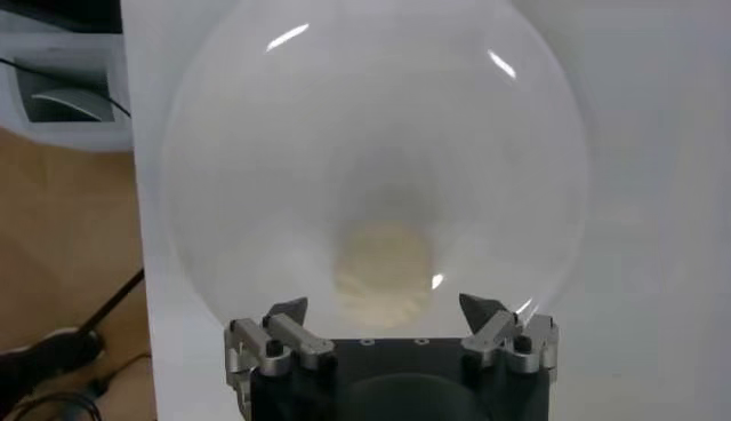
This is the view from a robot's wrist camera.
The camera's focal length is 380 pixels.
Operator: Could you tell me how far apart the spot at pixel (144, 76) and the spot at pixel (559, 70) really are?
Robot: About 0.308 metres.
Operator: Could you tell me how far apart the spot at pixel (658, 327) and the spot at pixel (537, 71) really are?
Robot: About 0.249 metres.
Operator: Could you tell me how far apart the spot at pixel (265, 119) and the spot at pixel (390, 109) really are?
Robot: About 0.094 metres.
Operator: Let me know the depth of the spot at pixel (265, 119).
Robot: About 0.278 metres.
